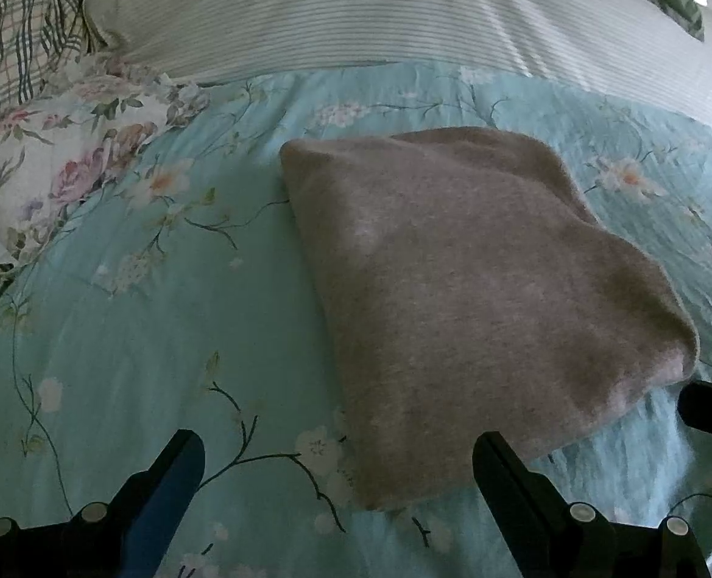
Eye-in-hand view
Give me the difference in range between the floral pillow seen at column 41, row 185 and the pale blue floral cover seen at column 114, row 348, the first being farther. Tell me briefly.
Estimated 12.9 cm.
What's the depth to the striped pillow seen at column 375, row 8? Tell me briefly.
Around 47.0 cm.
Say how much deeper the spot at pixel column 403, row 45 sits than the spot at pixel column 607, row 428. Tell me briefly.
33.6 cm behind.
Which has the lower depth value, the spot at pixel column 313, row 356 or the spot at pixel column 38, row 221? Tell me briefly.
That would be the spot at pixel column 313, row 356.
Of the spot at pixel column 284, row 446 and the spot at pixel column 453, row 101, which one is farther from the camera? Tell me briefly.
It would be the spot at pixel column 453, row 101.
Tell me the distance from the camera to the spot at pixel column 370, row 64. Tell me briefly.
Maybe 53.7 cm.
